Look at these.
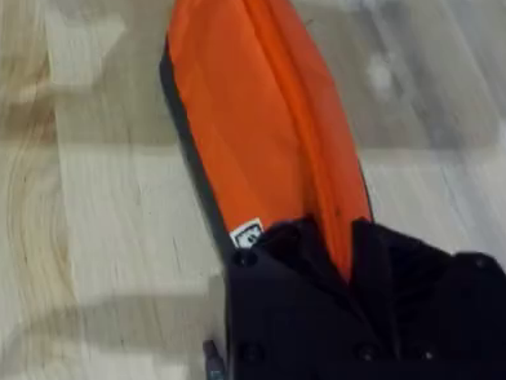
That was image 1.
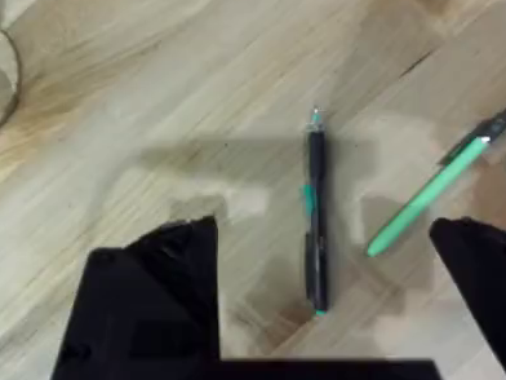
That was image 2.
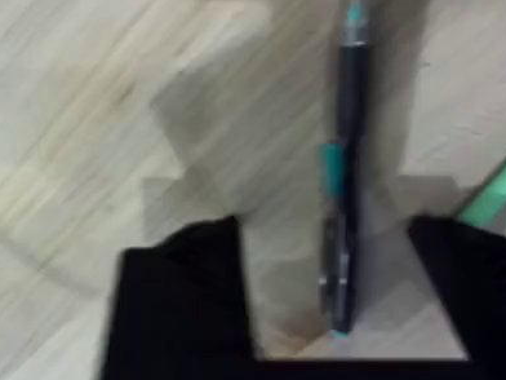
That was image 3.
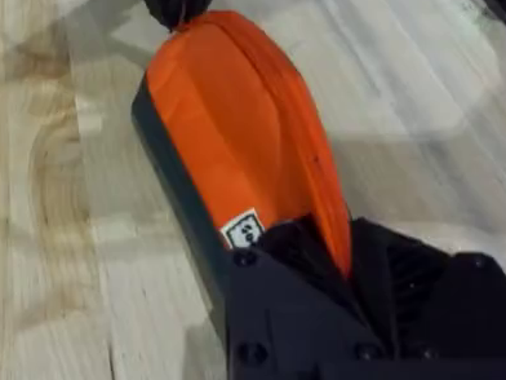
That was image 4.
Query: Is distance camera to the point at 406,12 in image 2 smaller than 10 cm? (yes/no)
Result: No.
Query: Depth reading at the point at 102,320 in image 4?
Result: 24.4 cm.
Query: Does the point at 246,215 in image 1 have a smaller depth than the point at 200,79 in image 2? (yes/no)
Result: Yes.
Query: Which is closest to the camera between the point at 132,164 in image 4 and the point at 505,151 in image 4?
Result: The point at 132,164 in image 4.
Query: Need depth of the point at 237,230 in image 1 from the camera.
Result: 22.0 cm.
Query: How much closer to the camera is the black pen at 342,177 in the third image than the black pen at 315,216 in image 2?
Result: 14.3 cm.
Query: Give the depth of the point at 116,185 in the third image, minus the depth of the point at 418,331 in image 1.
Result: 6.3 cm.
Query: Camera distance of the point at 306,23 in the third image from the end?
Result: 35.7 cm.
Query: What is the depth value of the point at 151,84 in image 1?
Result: 31.0 cm.
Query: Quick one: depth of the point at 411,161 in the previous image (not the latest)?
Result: 20.2 cm.
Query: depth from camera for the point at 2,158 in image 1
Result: 28.6 cm.
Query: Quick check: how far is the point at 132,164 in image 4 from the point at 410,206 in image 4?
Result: 18.3 cm.
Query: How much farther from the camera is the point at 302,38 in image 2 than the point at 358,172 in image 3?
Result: 15.4 cm.
